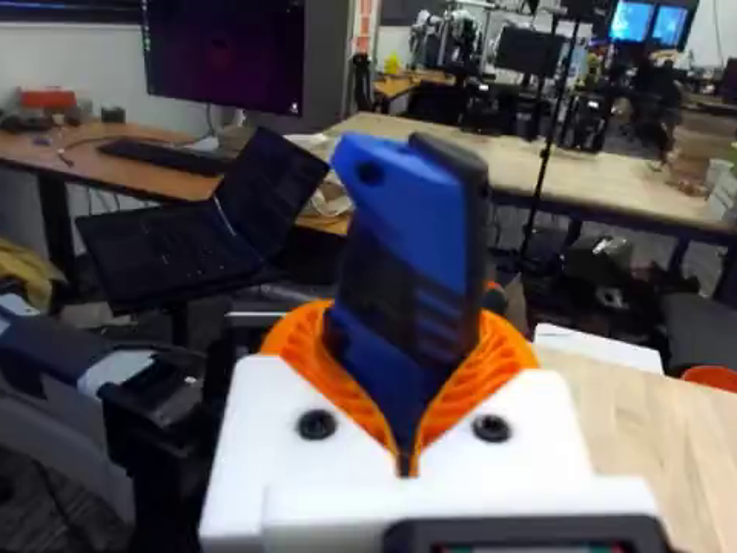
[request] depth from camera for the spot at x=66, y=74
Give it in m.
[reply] 2.164 meters
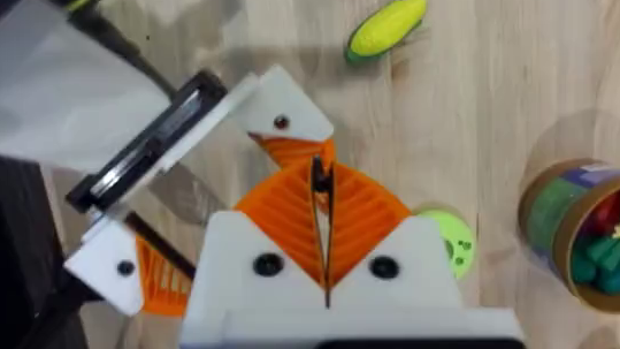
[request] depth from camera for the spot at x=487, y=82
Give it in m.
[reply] 0.439 meters
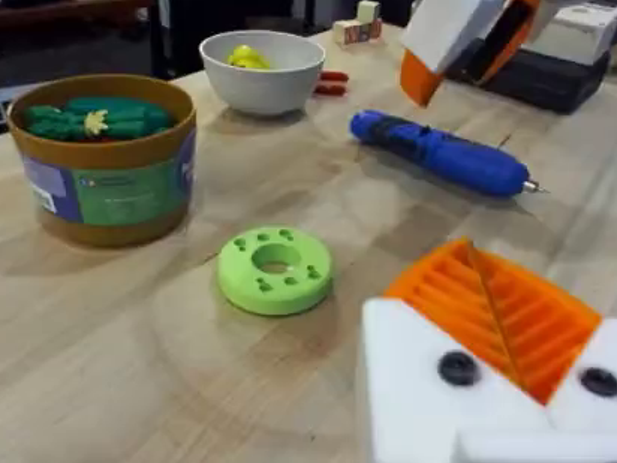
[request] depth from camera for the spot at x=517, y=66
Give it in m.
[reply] 0.750 meters
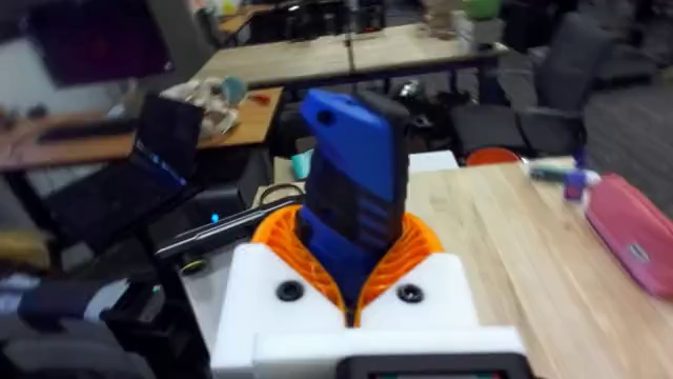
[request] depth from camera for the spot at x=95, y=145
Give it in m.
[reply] 1.535 meters
